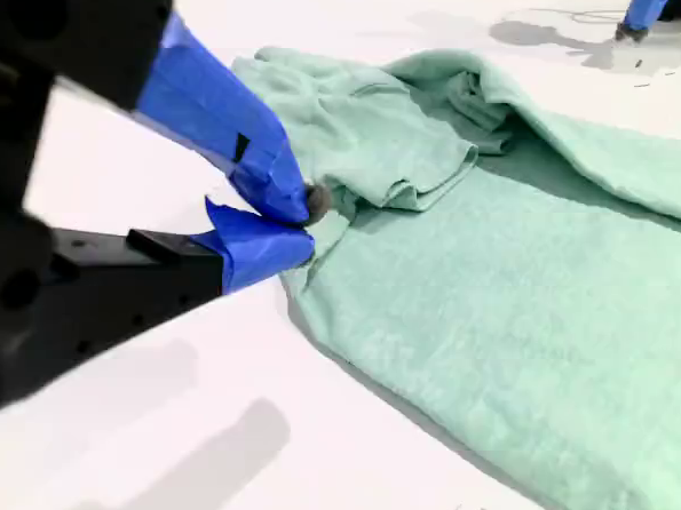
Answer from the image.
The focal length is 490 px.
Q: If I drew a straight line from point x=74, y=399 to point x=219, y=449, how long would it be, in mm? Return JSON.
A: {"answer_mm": 51}
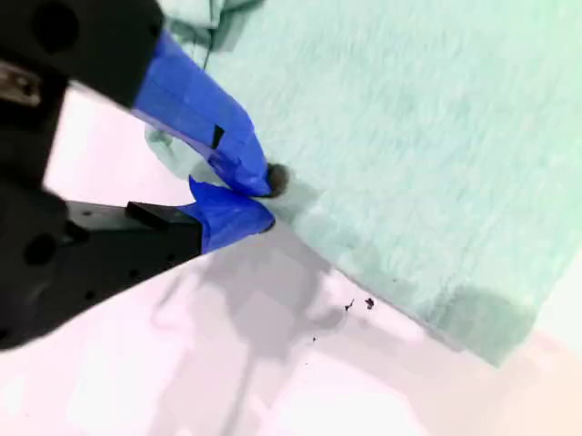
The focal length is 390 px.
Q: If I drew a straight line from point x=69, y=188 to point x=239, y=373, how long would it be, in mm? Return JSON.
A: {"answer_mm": 151}
